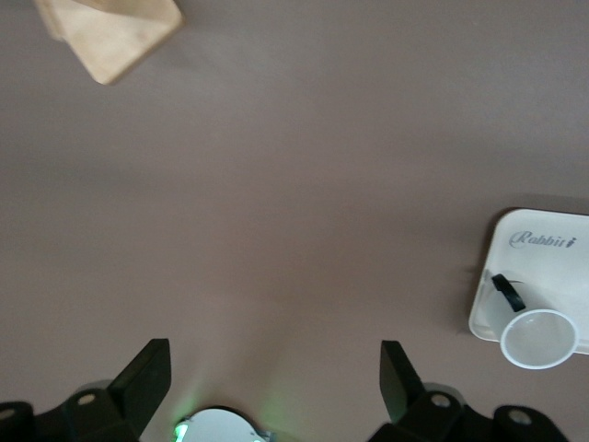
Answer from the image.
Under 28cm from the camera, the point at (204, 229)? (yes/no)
no
